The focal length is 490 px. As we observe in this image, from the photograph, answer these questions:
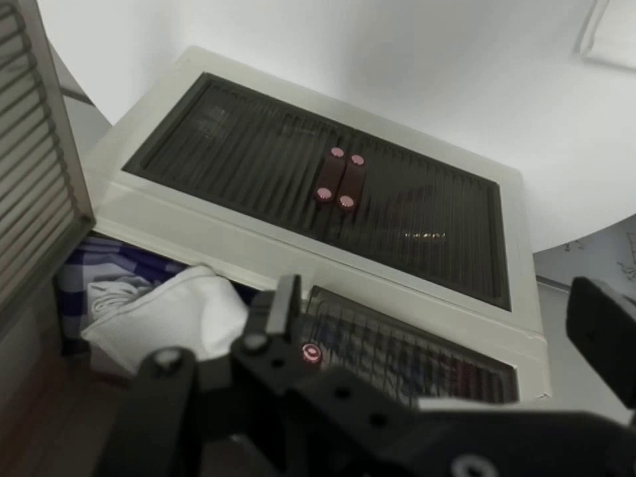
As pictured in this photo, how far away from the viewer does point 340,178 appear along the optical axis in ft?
1.68

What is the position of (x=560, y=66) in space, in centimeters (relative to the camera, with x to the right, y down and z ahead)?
(27.2, -19.3, 53.5)

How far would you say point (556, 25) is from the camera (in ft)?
1.67

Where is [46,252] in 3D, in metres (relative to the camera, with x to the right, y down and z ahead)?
(-0.200, 0.011, 0.368)

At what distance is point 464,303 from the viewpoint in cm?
44.1

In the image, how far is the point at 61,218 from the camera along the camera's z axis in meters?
0.37

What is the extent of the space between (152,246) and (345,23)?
343mm

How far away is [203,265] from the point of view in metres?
0.41

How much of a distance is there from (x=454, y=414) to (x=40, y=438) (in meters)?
0.60

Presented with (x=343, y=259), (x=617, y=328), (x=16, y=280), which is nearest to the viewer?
(x=617, y=328)

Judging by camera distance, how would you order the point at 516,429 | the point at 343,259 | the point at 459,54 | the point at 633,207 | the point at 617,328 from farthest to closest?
the point at 633,207 > the point at 459,54 > the point at 343,259 > the point at 617,328 > the point at 516,429

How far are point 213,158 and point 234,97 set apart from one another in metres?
0.12

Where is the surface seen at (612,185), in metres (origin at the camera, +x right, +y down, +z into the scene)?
(0.385, -0.070, 0.619)

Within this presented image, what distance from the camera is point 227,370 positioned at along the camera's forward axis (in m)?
0.11

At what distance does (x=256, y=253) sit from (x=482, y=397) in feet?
0.74

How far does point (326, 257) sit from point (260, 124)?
20.1 cm

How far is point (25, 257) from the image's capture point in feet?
1.13

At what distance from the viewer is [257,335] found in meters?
0.12

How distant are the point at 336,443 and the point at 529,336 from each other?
397 mm

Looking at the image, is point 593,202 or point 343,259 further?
point 593,202

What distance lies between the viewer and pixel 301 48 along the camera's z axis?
59.9cm

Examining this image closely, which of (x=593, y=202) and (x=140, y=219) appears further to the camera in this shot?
(x=593, y=202)

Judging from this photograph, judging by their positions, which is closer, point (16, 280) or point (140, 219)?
point (16, 280)
